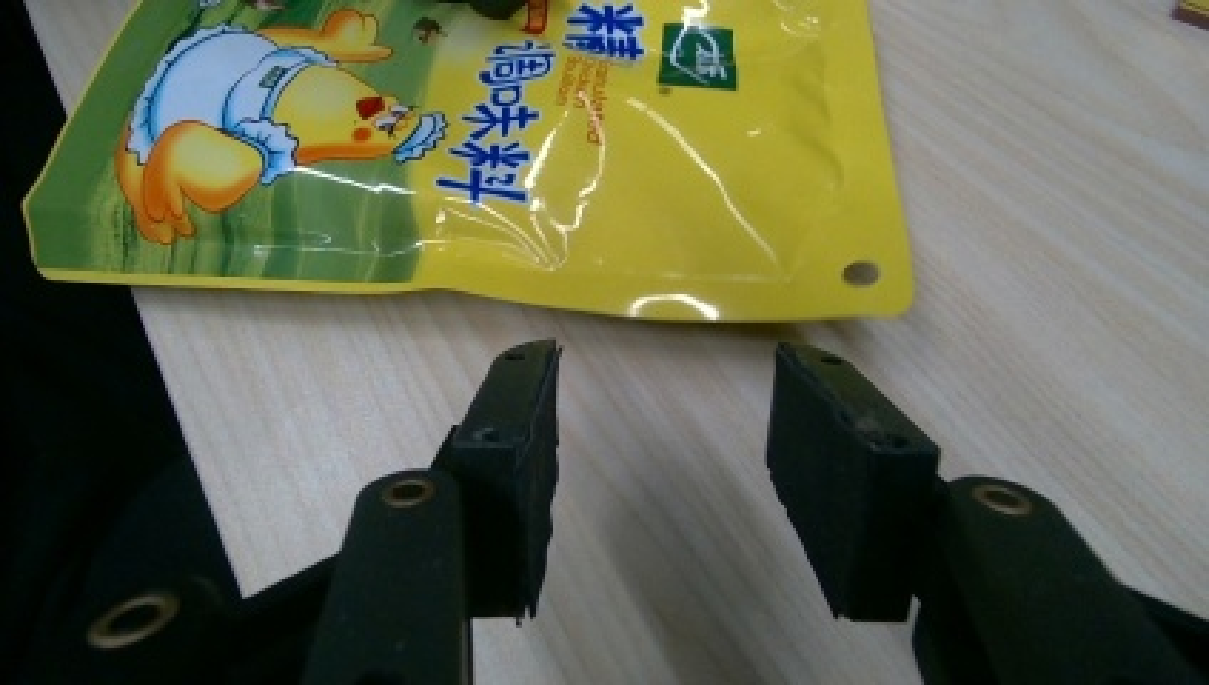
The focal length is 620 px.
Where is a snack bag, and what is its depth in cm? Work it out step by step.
Pixel: (588, 155)
Endpoints: (49, 159), (891, 159)
Span in the image = 891 - 49 = 842 px
True span: about 20.5 cm
Depth = focal length * true span / span in the image = 620 * 20.5 / 842 = 15.1 cm
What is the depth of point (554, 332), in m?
0.142
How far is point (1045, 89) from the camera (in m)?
0.161
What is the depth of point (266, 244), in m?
0.140
